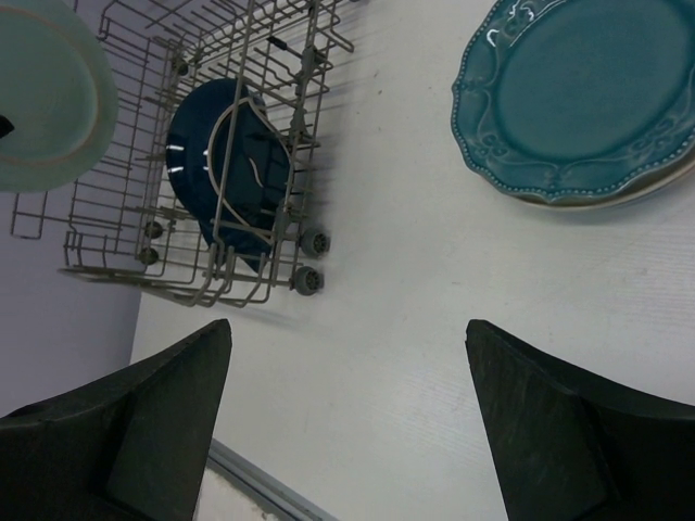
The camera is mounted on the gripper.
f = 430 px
<question>What's the depth of the spot at pixel (588, 397) in this frame?
a: 44 millimeters b: 137 millimeters c: 78 millimeters d: 242 millimeters</question>
<answer>c</answer>
<question>How far back from the spot at pixel (359, 60) is the spot at pixel (58, 353) along the optical axis?
a: 265 millimeters b: 405 millimeters</question>
<answer>a</answer>
<question>Checking: how far is the spot at pixel (428, 122) from my camera right now?
a: 454 millimeters b: 744 millimeters c: 1220 millimeters d: 277 millimeters</question>
<answer>a</answer>
<question>I need to know which of the spot at pixel (124, 141) and the spot at pixel (495, 402) is farther from the camera.
a: the spot at pixel (495, 402) b: the spot at pixel (124, 141)</question>
<answer>b</answer>
<question>Compute the depth of the spot at pixel (353, 388) in camera coordinates.
a: 142 millimeters b: 212 millimeters c: 469 millimeters d: 315 millimeters</question>
<answer>c</answer>
<question>From the spot at pixel (353, 388), how far is the spot at pixel (58, 353)?
a: 330 millimeters b: 652 millimeters</question>
<answer>b</answer>
<question>I'd like to know the distance between the spot at pixel (428, 122) and the spot at pixel (495, 402).
a: 197 millimeters b: 386 millimeters c: 101 millimeters</question>
<answer>b</answer>
